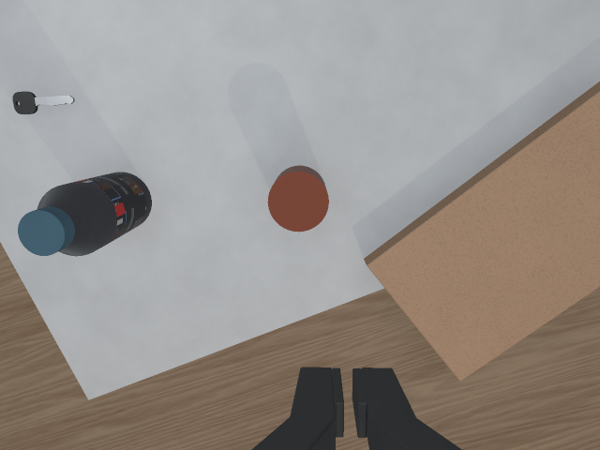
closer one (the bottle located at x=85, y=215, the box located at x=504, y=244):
the bottle
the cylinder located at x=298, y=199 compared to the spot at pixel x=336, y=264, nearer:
the cylinder located at x=298, y=199
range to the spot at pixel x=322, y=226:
423mm
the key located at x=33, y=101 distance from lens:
401mm
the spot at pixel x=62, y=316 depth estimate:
446mm
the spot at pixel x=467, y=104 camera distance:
399mm
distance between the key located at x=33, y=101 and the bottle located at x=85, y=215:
158mm
